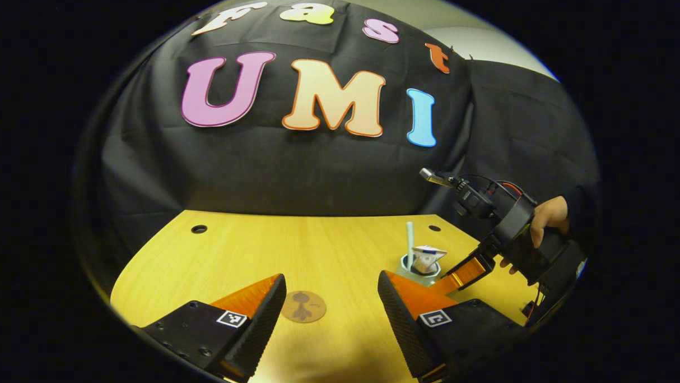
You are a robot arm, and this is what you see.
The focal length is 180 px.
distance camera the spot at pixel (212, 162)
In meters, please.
0.449 m.
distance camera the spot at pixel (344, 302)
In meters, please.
0.264 m.
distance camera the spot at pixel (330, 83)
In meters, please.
0.483 m.
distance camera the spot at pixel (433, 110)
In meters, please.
0.628 m.
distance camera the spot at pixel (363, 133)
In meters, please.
0.585 m.
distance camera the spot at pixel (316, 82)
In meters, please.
0.468 m.
